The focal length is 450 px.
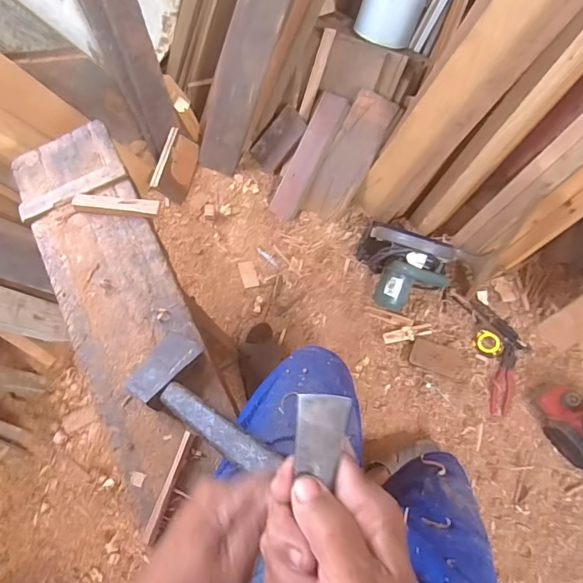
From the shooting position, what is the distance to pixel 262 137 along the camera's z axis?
1448mm

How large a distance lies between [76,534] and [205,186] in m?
1.00

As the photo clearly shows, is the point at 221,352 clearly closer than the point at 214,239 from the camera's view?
Yes

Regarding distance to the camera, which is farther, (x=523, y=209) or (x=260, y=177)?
(x=260, y=177)

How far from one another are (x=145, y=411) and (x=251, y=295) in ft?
2.32

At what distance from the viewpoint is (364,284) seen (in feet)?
4.47

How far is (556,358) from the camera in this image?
1.27 metres

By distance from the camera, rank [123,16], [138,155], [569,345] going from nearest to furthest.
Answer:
1. [123,16]
2. [569,345]
3. [138,155]

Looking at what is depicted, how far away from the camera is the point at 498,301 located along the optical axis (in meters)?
1.35

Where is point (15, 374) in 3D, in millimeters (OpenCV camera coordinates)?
(-692, 209, 1077)

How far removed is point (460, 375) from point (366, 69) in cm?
88.7

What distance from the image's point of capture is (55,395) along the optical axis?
113.1cm

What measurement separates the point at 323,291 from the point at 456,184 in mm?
459

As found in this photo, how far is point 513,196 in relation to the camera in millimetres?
1162

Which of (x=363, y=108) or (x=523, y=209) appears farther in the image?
(x=363, y=108)

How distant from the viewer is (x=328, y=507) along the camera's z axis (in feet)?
0.81

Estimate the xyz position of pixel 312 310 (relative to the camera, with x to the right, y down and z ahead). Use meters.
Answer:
(0.058, 0.057, 1.331)

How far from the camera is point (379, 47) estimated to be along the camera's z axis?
1.28 meters

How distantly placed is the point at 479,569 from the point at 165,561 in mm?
441

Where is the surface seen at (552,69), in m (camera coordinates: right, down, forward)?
(0.505, -0.433, 0.937)

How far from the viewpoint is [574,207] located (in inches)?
43.80

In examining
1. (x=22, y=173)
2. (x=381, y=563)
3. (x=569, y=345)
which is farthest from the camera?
(x=569, y=345)

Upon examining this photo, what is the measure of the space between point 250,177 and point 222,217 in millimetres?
157
